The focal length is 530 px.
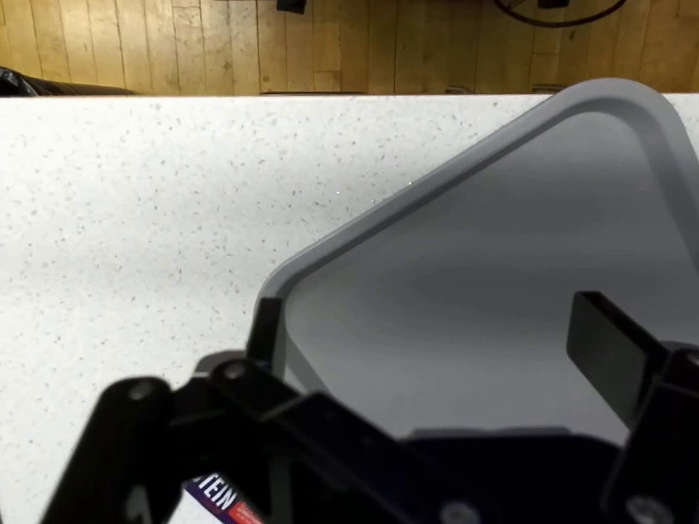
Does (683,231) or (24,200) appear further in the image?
(683,231)

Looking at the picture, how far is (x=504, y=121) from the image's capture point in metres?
0.341

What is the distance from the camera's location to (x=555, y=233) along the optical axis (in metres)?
0.365

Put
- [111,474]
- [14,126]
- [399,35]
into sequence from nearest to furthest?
[111,474] < [14,126] < [399,35]

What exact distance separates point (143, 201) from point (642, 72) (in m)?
1.252

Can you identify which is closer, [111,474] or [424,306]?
[111,474]

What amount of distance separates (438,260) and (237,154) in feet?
0.500

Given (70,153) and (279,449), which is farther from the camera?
(70,153)

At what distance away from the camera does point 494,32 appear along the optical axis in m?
1.177

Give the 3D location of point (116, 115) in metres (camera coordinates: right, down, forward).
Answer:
(-0.148, -0.093, 0.329)

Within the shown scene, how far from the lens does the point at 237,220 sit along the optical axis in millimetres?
355

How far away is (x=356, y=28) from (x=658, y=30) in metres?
0.671

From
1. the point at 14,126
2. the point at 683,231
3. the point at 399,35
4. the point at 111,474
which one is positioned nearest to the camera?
the point at 111,474

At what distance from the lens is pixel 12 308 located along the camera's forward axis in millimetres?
368

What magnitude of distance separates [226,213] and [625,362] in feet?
0.893

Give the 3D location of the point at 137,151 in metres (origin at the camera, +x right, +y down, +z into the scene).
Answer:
(-0.137, -0.071, 0.337)

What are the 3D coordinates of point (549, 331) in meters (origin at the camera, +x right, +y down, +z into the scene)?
(0.143, 0.050, 0.389)

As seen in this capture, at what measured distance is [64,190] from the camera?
34.3 centimetres

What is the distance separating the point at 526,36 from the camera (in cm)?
118.5

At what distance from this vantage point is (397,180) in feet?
1.150

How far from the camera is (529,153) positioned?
0.346 meters

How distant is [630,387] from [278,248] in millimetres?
262

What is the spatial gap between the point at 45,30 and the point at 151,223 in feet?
3.411
